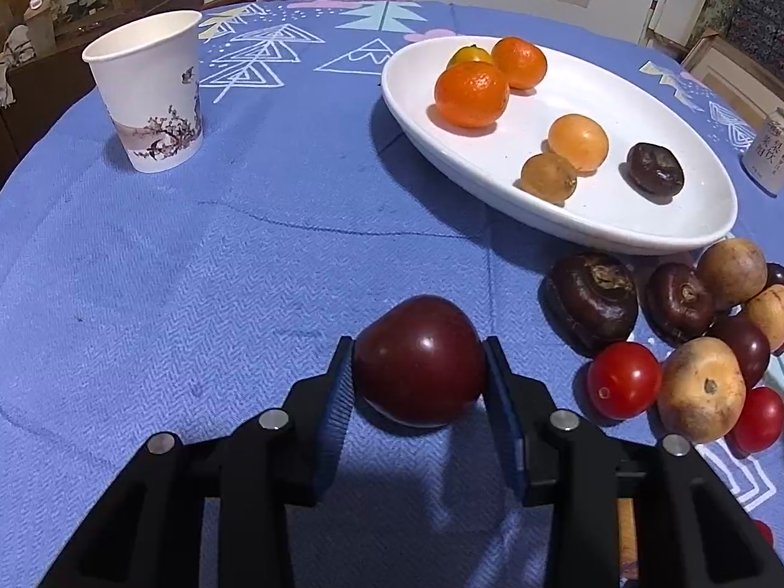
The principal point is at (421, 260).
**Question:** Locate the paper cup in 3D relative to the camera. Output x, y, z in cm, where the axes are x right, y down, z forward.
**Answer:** (-14.0, -8.4, 15.1)

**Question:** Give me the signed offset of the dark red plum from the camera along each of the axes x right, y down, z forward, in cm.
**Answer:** (0.1, 2.8, 9.8)

